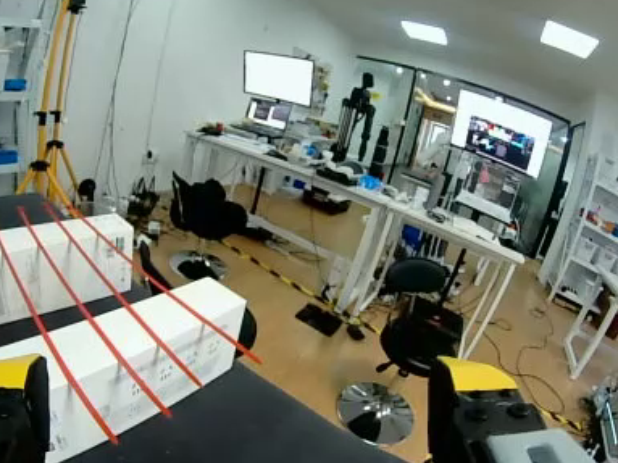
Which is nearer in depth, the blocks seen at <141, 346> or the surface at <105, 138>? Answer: The blocks seen at <141, 346>.
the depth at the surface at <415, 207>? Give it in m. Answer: 1.79 meters.
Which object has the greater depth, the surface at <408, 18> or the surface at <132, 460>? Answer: The surface at <408, 18>.
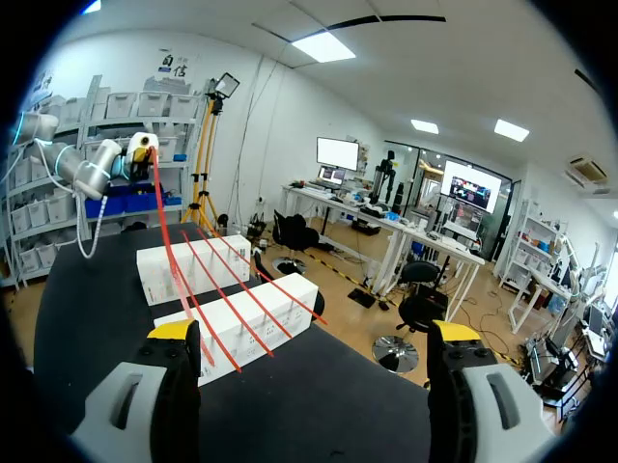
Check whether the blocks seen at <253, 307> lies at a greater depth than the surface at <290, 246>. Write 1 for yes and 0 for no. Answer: 0
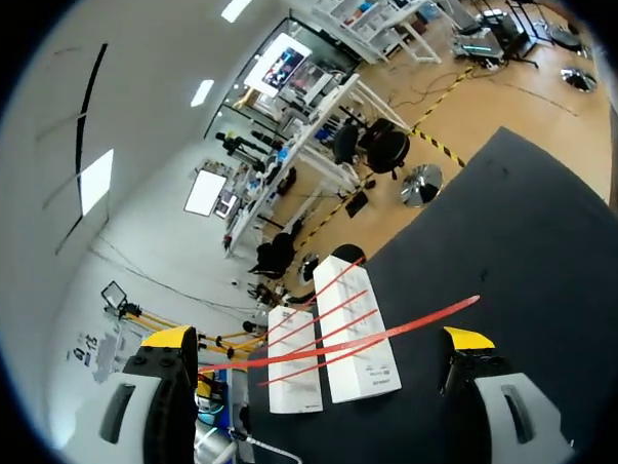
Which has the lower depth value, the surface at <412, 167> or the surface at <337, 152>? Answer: The surface at <337, 152>.
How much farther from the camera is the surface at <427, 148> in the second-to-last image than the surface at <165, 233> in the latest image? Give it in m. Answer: 1.85 meters.
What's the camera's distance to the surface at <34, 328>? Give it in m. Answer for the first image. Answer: 0.32 meters.
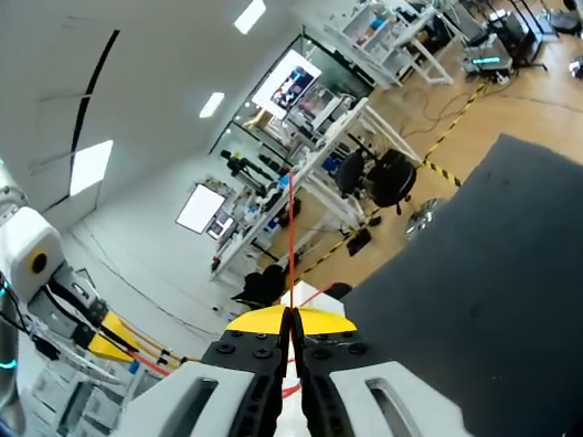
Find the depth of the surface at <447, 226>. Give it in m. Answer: 0.32 meters.
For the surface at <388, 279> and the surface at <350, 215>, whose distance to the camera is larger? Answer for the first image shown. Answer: The surface at <350, 215>.
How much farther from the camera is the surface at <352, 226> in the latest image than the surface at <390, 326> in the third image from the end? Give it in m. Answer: 0.55 meters.
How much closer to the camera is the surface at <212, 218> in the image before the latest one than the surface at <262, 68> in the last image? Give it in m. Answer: 1.37 meters.
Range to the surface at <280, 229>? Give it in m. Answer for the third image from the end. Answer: 1.86 meters.
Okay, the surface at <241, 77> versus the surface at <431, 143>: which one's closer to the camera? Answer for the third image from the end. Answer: The surface at <241, 77>.
